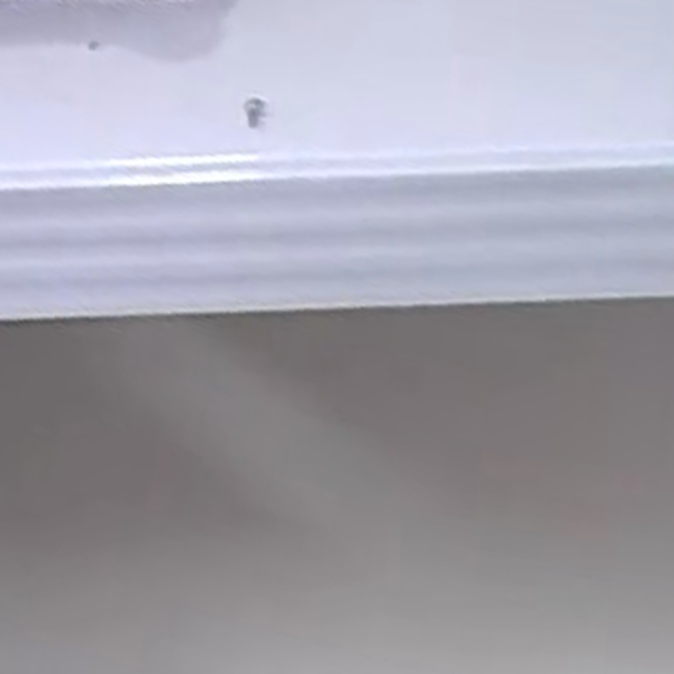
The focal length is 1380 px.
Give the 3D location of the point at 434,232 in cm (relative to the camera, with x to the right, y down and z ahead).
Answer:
(3.2, -3.4, 46.0)

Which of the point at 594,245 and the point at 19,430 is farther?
the point at 19,430

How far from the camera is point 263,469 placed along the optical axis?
106.0 cm

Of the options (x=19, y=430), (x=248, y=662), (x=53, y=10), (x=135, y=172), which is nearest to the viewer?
(x=135, y=172)

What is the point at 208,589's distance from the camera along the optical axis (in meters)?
1.14

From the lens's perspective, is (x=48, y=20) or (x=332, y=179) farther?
(x=48, y=20)

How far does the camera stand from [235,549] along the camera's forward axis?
3.672ft

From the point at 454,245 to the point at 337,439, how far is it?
0.59 m

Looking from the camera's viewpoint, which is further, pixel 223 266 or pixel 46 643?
pixel 46 643

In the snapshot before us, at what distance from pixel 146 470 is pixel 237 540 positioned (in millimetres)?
100

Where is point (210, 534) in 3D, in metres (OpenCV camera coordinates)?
(-0.102, 0.159, 1.109)

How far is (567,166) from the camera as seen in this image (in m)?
0.45

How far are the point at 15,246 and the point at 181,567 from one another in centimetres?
70.5

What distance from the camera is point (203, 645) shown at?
116.1cm

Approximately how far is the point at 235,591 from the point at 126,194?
74.1 cm

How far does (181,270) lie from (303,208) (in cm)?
4.6

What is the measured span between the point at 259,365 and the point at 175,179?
55.3cm

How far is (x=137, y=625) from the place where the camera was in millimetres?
1153

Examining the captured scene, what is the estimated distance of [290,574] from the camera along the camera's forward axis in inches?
44.57

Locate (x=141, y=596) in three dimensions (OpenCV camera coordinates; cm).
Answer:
(-16.3, 21.6, 113.9)

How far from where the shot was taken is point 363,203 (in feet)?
1.49

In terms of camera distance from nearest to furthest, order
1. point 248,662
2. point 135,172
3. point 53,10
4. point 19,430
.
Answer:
point 135,172 < point 53,10 < point 19,430 < point 248,662

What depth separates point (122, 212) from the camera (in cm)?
45.3
